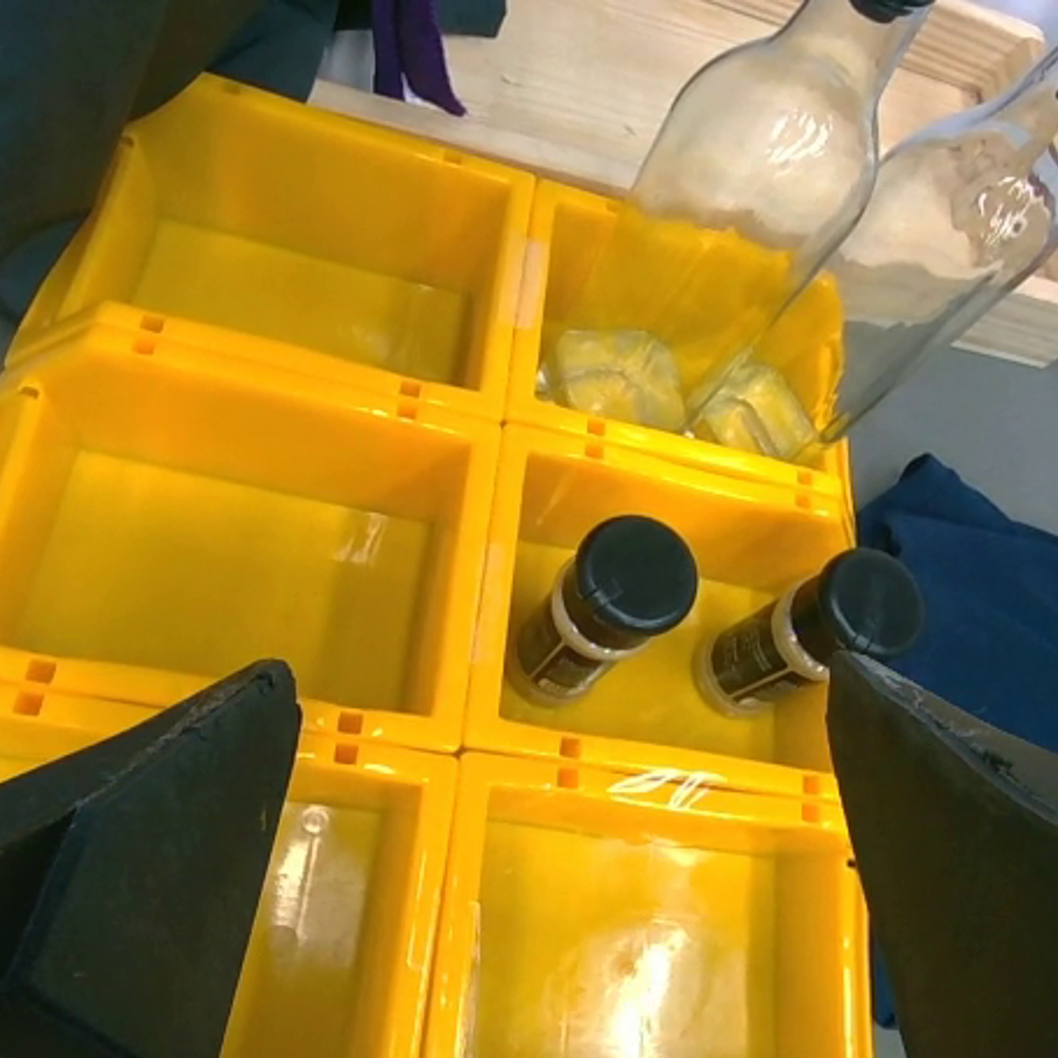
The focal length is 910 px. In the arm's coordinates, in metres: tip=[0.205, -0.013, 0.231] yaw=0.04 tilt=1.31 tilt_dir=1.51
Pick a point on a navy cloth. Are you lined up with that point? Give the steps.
Navy cloth: at (1045, 639)
Spot straight below the gripper: (409, 812)
Offset right in the image ≈ 0.304 m
Offset up in the image ≈ 0.099 m
Image right, in the arm's axes = (cos(yaw), sin(yaw)) = (cos(0.04), sin(0.04)) = (0.999, 0.040)
Image up, in the arm's axes = (-sin(yaw), cos(yaw)) = (-0.040, 0.999)
Move = offset right × image right + offset up × image up = 0.304 × (0.999, 0.040) + 0.099 × (-0.040, 0.999) = (0.300, 0.111) m
Target = tip + move = (0.205, -0.013) + (0.300, 0.111) = (0.505, 0.098) m
Length of the move = √(0.300² + 0.111²) = 0.320 m
Lined up (within 0.02 m)? 0.320 ≥ 0.02, so no
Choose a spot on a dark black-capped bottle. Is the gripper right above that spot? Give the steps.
Dark black-capped bottle: at (625, 593)
Spot straight below the gripper: (409, 812)
Offset right in the image ≈ 0.058 m
Offset up in the image ≈ 0.064 m
Image right, in the arm's axes = (cos(yaw), sin(yaw)) = (cos(0.04), sin(0.04)) = (0.999, 0.040)
Image up, in the arm's axes = (-sin(yaw), cos(yaw)) = (-0.040, 0.999)
Move = offset right × image right + offset up × image up = 0.058 × (0.999, 0.040) + 0.064 × (-0.040, 0.999) = (0.055, 0.066) m
Target = tip + move = (0.205, -0.013) + (0.055, 0.066) = (0.260, 0.053) m
Length of the move = √(0.055² + 0.066²) = 0.086 m
Lined up (within 0.02 m)? 0.086 ≥ 0.02, so no
